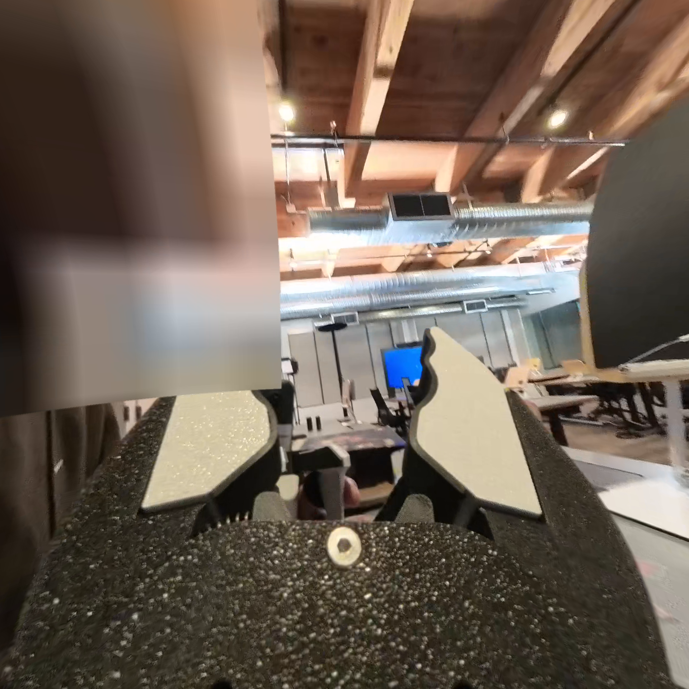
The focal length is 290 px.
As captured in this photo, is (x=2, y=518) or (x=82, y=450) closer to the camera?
(x=2, y=518)

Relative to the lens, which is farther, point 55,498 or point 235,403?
point 55,498

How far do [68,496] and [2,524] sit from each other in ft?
0.276

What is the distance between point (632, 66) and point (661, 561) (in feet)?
13.476

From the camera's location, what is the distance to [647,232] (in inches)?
16.69

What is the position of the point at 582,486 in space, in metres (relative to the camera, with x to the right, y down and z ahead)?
(0.053, 0.032, 0.065)

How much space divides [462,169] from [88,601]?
3.823 metres

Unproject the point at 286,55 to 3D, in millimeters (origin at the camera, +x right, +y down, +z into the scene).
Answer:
(-412, -2069, 2069)

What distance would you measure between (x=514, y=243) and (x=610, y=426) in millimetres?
3125

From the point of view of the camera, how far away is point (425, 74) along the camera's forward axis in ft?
7.587

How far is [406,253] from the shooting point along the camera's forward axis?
188.75 inches

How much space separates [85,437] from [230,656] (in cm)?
42.5

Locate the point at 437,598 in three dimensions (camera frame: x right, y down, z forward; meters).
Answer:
(0.014, 0.039, 0.044)

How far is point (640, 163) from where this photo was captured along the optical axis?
47.1 cm

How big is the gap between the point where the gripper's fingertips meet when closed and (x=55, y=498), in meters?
0.355

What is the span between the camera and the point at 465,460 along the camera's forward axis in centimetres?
6.9

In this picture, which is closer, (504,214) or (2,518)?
(2,518)

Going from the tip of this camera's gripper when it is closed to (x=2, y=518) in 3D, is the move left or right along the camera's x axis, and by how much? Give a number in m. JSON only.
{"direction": "left", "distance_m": 0.266}

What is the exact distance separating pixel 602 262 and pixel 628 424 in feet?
15.031

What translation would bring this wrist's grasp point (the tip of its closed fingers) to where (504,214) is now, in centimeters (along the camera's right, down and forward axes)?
(177.5, -143.2, 305.7)

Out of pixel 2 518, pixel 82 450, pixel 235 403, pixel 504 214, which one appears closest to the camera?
pixel 235 403

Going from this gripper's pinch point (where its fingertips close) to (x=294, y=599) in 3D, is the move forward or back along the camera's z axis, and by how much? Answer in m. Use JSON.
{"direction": "back", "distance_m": 0.101}

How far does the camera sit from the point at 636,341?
1.355 feet

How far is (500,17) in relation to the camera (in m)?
2.018

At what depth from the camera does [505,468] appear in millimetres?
68

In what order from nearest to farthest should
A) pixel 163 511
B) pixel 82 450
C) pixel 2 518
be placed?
pixel 163 511, pixel 2 518, pixel 82 450

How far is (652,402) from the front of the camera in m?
3.478
